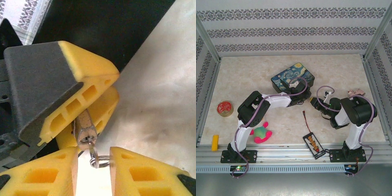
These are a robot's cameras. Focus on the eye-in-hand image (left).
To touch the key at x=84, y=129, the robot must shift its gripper 0.005 m left, 0.006 m up and 0.014 m forward.
